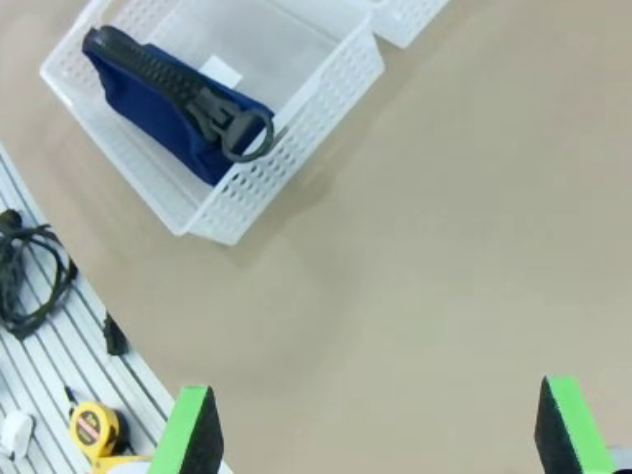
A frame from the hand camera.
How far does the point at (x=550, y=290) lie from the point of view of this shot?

Its depth is about 0.374 m.

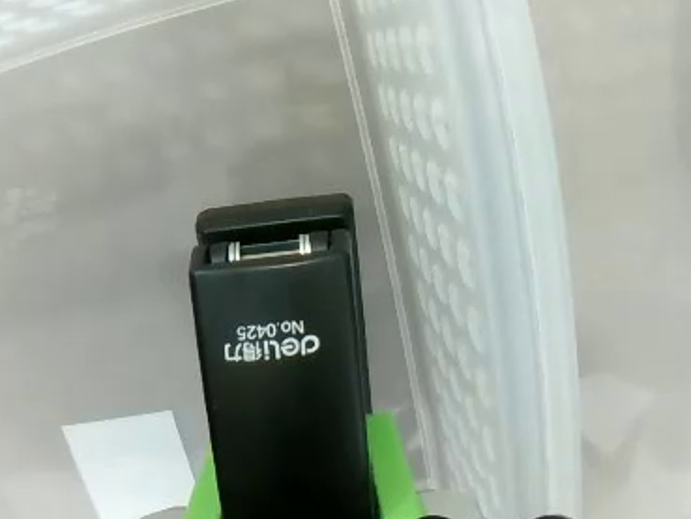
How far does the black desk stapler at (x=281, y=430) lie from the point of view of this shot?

Its depth is about 0.114 m.

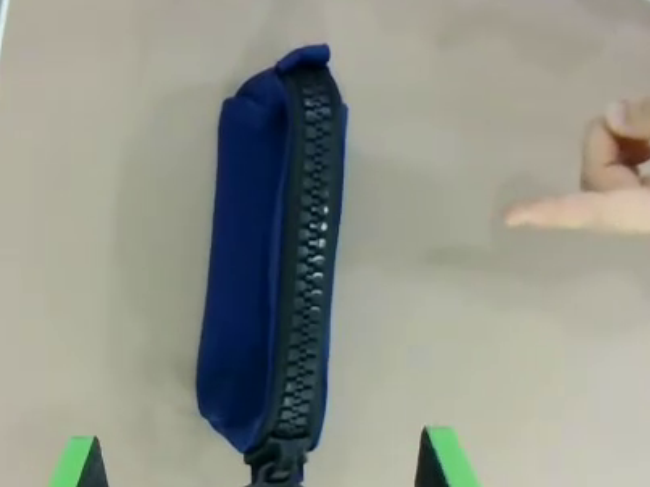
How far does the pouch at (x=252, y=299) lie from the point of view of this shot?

Its depth is about 0.326 m.

